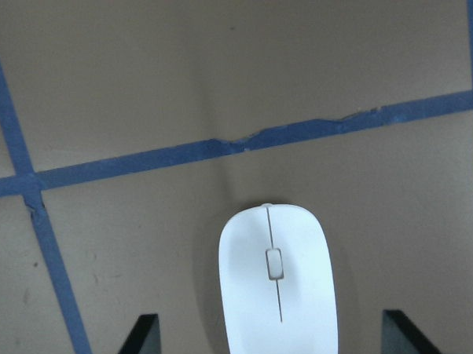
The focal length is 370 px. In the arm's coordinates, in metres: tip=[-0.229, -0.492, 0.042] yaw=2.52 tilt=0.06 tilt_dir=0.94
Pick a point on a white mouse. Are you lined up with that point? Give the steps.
White mouse: pixel (275, 268)
Where the gripper would land: (264, 294)
Error right in the picture ≈ 0.005 m
Error up in the picture ≈ 0.013 m
Picture right, in the arm's axes = (cos(yaw), sin(yaw)) = (cos(2.52), sin(2.52)) = (-0.813, 0.582)
Picture up, in the arm's axes = (-sin(yaw), cos(yaw)) = (-0.582, -0.813)
Move = error right × picture right + error up × picture up = 0.005 × (-0.813, 0.582) + 0.013 × (-0.582, -0.813) = (-0.012, -0.008) m
Goal = tip + move = (-0.229, -0.492) + (-0.012, -0.008) = (-0.241, -0.500) m
Distance to move = √((-0.012)² + (-0.008)²) = 0.014 m
Lined up (within 0.02 m)? 0.014 < 0.02, so yes
